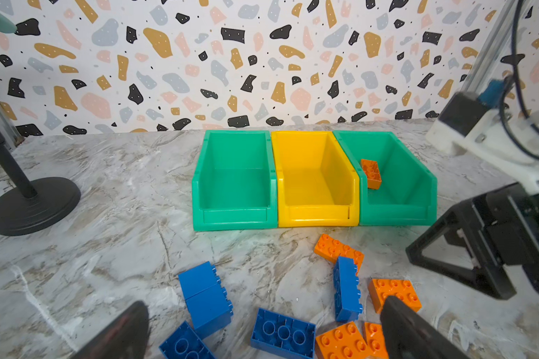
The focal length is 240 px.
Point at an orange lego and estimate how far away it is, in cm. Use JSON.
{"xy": [342, 349], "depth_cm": 23.6}
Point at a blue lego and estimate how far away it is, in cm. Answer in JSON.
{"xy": [283, 336], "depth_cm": 24.8}
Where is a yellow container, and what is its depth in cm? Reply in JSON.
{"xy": [318, 179], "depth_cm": 46.6}
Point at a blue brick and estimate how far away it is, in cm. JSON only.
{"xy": [349, 308], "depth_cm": 25.4}
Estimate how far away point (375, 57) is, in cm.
61.2
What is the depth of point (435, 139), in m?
0.223
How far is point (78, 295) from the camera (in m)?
0.277
